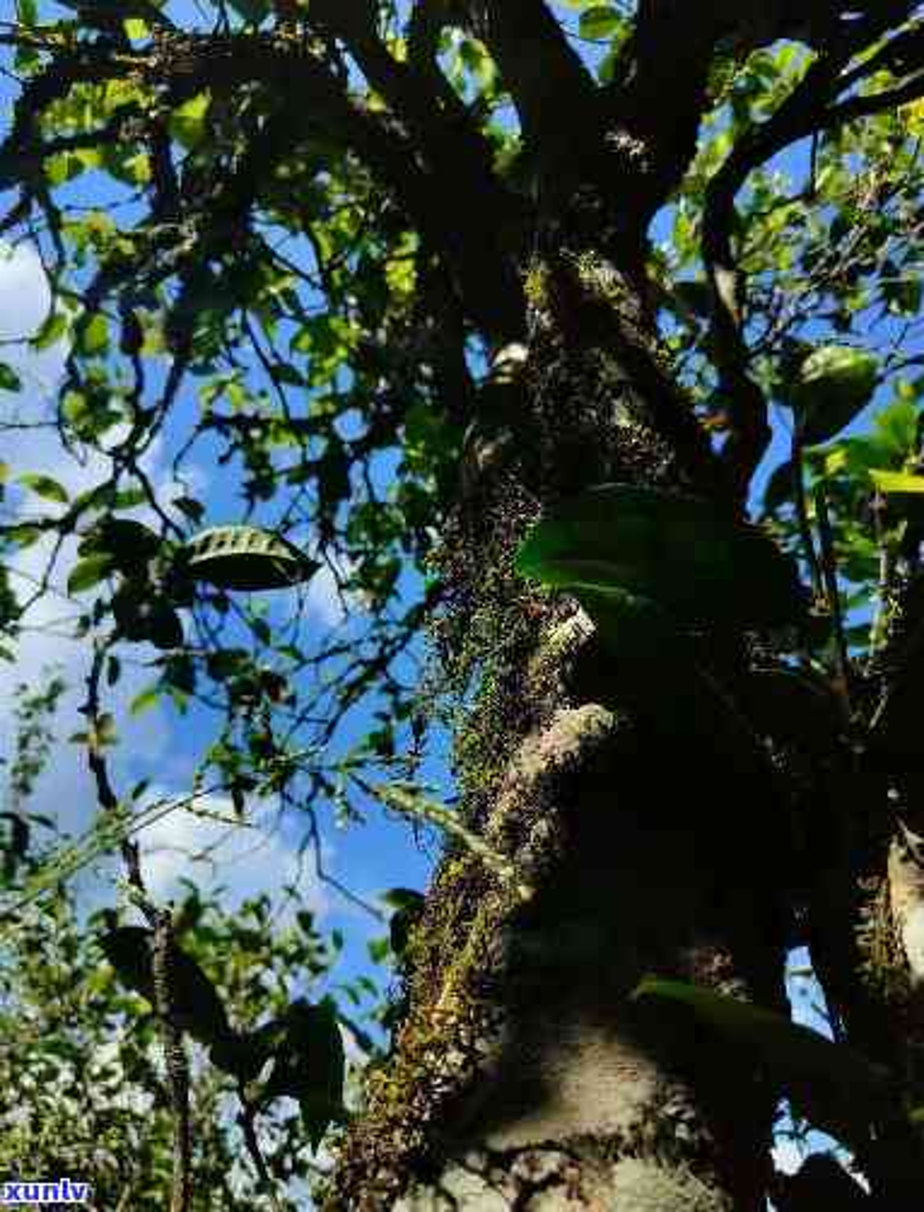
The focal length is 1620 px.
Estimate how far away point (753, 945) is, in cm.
61.9
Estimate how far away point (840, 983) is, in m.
0.655
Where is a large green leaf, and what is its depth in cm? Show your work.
Location: (662, 561)
Edge pixels: (527, 537), (802, 592)
Apparent size = √((802 - 527)² + (592 - 537)²) = 280 px
Physical size ≈ 10.5 cm
Depth = focal length · physical size / apparent size = 1620 · 10.5 / 280 = 60.8 cm
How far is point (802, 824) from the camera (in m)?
0.659
